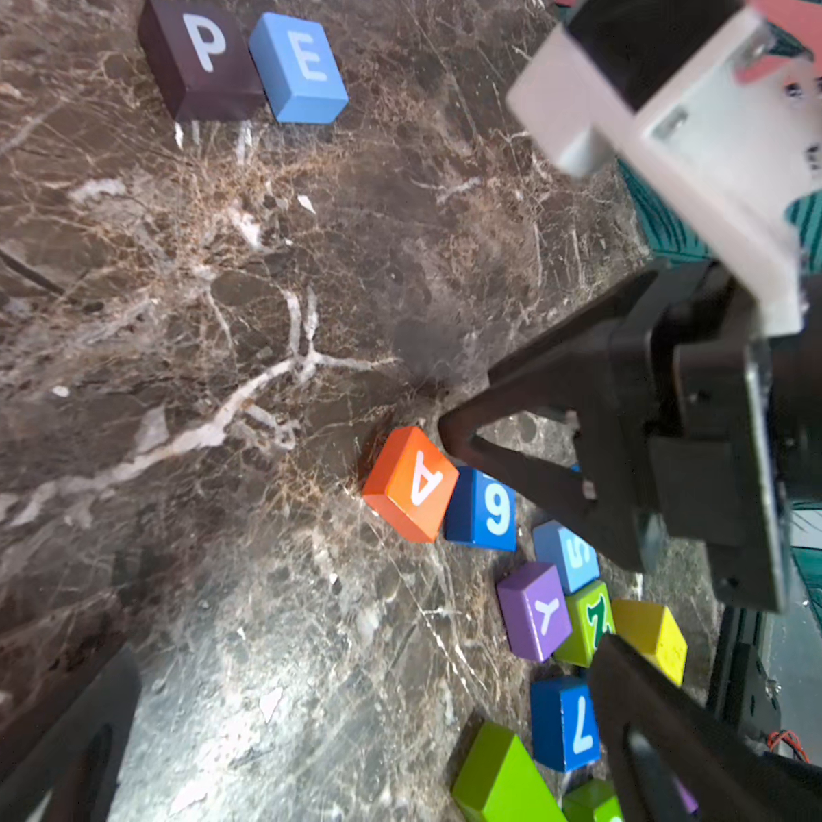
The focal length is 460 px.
Prompt: From the tips of the fingers, how far forward along the approach axis is the block at (412, 477)? A rough figure will do.
Response: 3 inches.

Prompt: How much left-right adjustment before the fingers are lined up with the blue cube at (567, 740)?
[A] 3 inches right
[B] 3 inches left
Response: [A]

Prompt: Is my end effector aligned on the block at (412, 477) inside 1.3 inches?
[A] Yes
[B] No
Response: [A]

Prompt: Tell me how much farther the gripper must advance to line up with the blue cube at (567, 740). A rough figure will do.
Response: 2 inches.

